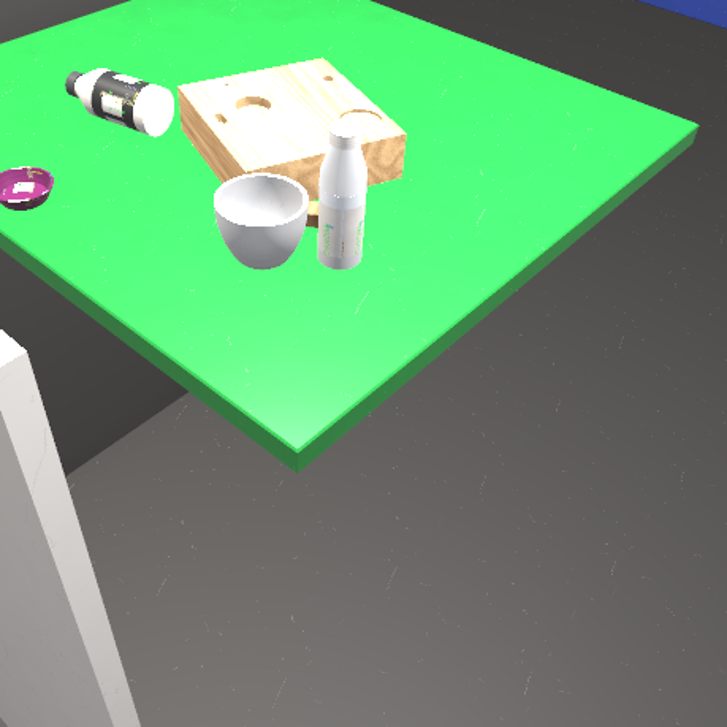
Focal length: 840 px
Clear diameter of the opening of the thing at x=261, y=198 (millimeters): 81
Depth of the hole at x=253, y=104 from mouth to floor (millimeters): 11
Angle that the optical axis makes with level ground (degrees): 44
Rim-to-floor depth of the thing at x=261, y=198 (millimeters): 59
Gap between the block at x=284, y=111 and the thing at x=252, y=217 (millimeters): 18
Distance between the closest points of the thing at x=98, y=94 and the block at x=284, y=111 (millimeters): 13
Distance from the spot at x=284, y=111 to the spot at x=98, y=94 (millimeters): 226
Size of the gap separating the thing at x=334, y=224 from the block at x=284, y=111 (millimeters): 78
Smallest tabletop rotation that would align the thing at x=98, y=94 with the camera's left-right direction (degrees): 28
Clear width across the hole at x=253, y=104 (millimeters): 42
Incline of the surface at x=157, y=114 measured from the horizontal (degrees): 90
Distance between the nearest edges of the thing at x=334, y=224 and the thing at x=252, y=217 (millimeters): 10
